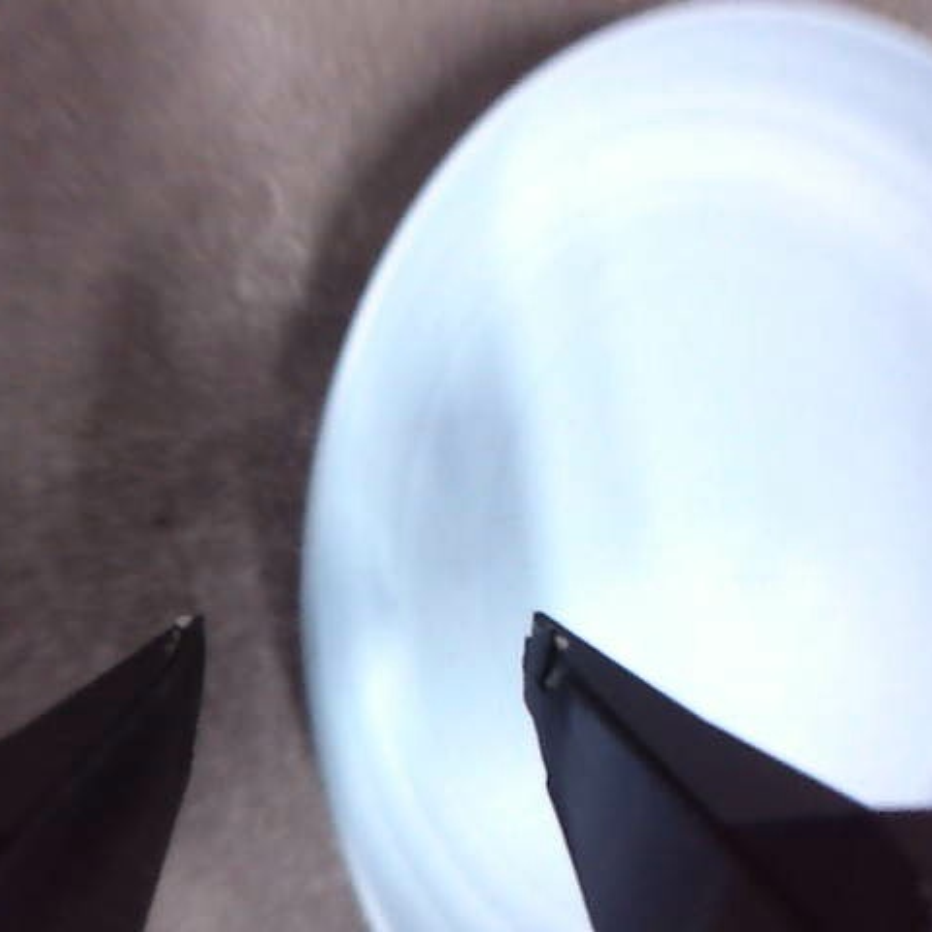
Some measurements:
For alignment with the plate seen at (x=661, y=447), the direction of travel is right.
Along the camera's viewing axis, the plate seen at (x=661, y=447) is 16.9 centimetres out.
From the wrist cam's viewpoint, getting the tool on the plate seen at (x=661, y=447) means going up.
